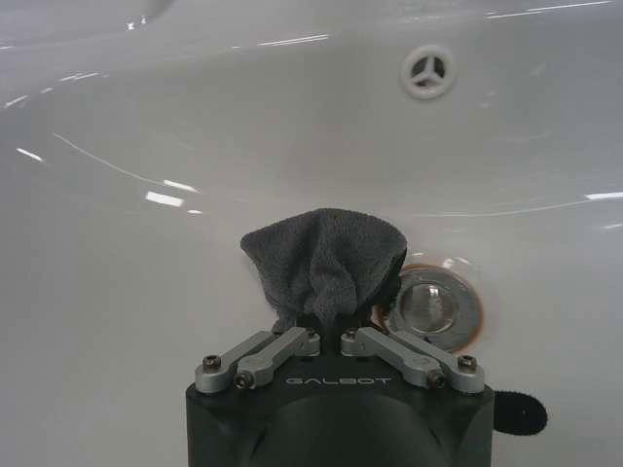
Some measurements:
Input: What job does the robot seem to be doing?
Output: Wiping a sink with a cloth
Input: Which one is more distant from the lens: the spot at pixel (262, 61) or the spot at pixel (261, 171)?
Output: the spot at pixel (261, 171)
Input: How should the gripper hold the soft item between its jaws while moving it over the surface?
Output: Grip it firmly and press lightly.
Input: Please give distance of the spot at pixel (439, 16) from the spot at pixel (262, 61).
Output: 9.8cm
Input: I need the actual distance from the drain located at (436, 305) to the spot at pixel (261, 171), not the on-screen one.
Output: 13.8cm
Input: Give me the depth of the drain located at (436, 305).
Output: 22.2cm
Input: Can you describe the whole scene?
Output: A black gripper with grey metal fingers, marked GALBOT, holds a dark grey cloth over a glossy white basin. A round metal drain fitting with an orange-brown rim sits to the right of the cloth, and a small round white fitting with dark openings is higher up. Bright light reflections streak across the smooth surface.
